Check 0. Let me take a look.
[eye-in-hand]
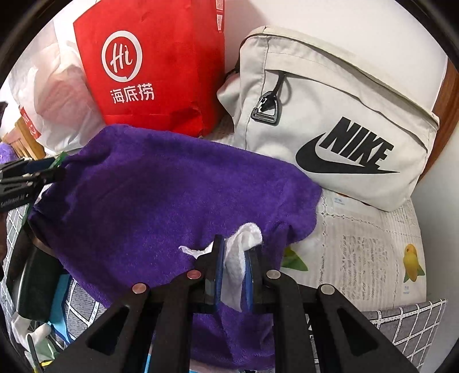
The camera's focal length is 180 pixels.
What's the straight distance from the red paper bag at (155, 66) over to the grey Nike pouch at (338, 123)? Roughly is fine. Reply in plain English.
Best guess: 0.23 metres.
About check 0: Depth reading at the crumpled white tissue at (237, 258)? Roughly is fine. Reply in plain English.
Approximately 0.10 metres.
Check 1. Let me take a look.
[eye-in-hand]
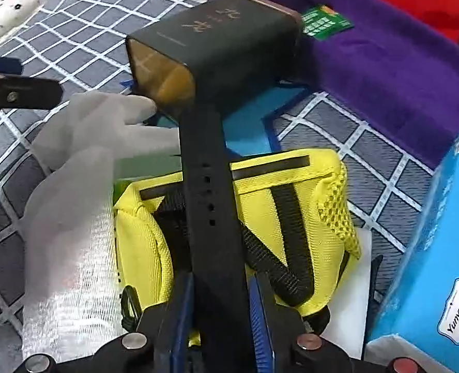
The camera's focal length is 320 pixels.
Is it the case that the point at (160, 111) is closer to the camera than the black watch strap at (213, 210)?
No
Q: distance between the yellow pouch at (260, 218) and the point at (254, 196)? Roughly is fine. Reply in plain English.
About 0.01 metres, straight-line.
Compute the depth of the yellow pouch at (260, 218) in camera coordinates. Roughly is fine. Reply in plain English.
That's 0.13 metres.
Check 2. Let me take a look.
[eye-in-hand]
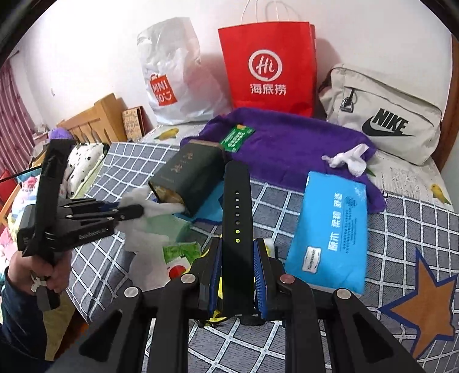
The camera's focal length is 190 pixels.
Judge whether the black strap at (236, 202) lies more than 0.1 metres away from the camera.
Yes
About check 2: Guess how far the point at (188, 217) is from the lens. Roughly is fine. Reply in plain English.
Somewhere near 0.29 metres.
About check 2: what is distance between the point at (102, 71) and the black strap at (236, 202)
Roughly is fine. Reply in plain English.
~1.15 metres
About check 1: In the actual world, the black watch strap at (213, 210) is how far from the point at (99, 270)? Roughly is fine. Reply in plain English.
I get 0.06 metres.
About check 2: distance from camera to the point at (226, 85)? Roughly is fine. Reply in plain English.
I'd estimate 0.54 metres.
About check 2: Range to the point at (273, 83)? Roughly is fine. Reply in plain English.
Looks like 0.41 metres.
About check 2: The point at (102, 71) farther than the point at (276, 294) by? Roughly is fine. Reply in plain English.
The gap is 0.65 metres.
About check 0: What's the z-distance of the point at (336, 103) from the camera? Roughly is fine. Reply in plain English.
It's 0.14 metres away.
